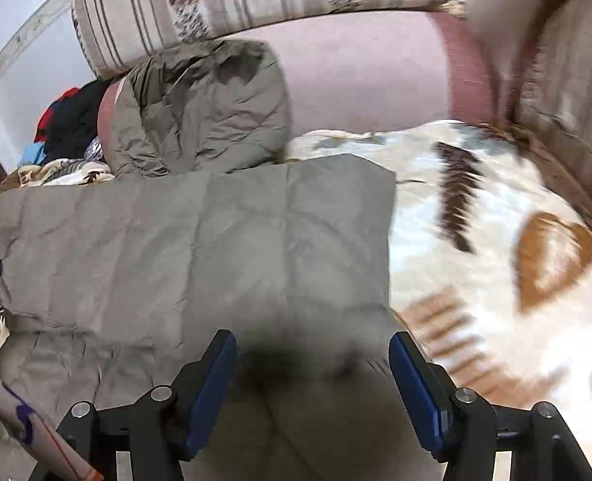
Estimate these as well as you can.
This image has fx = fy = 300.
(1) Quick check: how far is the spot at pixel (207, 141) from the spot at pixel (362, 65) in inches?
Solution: roughly 11 inches
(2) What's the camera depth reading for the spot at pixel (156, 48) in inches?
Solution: roughly 17 inches
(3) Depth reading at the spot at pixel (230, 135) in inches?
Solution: roughly 14 inches
